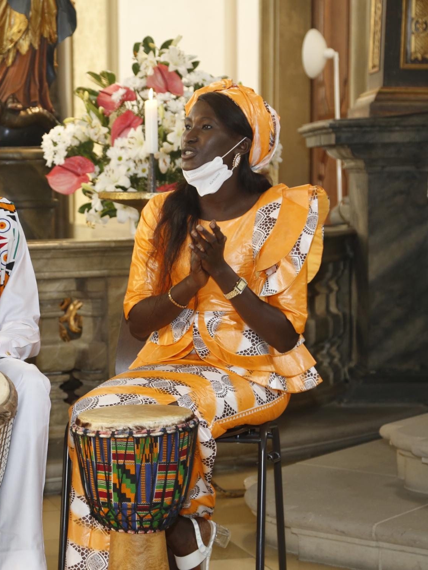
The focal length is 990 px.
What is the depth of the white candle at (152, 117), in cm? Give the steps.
Endpoints: (151, 88), (151, 154)
Physical size ≈ 27.3 cm
Apparent size = 154 - 88 = 66 px
Depth = focal length × physical size / apparent size = 990 × 27.3 / 66 = 409.5 cm
